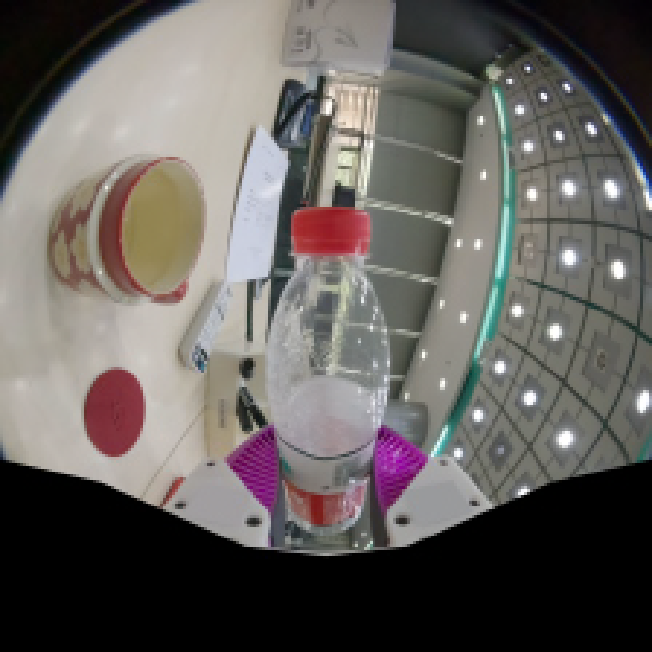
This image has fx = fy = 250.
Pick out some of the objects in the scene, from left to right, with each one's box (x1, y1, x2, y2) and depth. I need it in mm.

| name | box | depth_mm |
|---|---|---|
| white remote control | [180, 282, 233, 373] | 287 |
| white paper sheet | [227, 128, 288, 282] | 415 |

